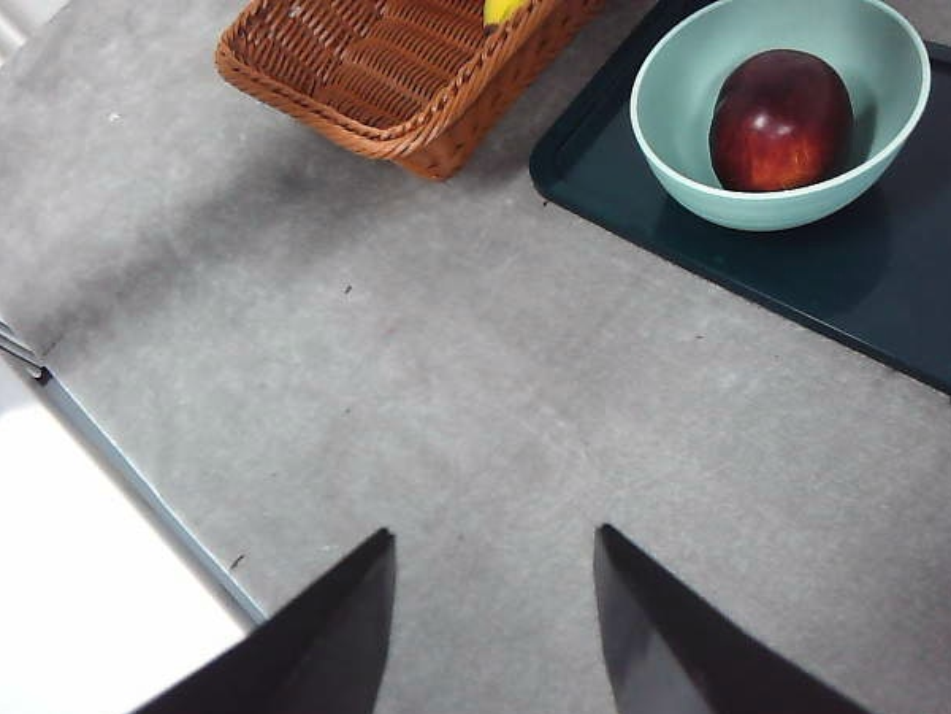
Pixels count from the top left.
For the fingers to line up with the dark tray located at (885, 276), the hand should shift 0.172 meters to the right.
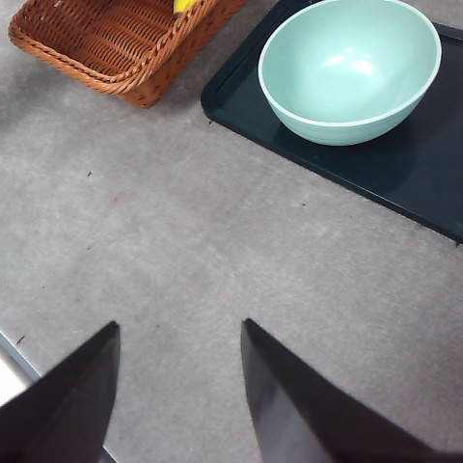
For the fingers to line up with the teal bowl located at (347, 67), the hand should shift 0.139 meters to the right.
